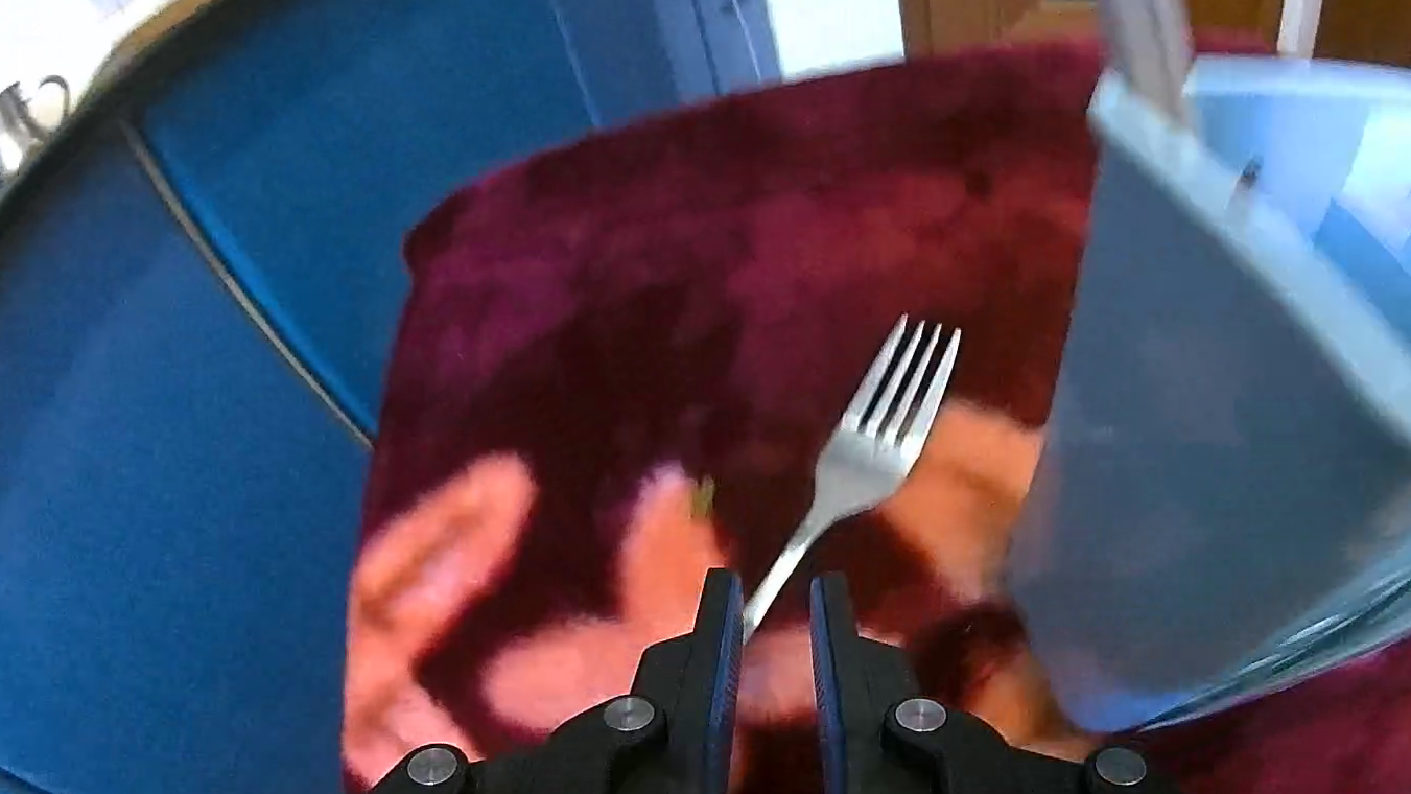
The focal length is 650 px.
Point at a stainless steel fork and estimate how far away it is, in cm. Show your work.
Pixel: (886, 426)
Endpoints: (817, 465), (881, 502)
Size in the image = sqrt((881 - 817)^2 + (502 - 465)^2) = 74 px
Physical size: about 2.0 cm
Distance = focal length * physical size / size in the image = 650 * 2.0 / 74 = 17.6 cm
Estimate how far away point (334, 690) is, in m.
0.410
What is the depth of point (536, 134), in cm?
60.8
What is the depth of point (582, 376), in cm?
20.3
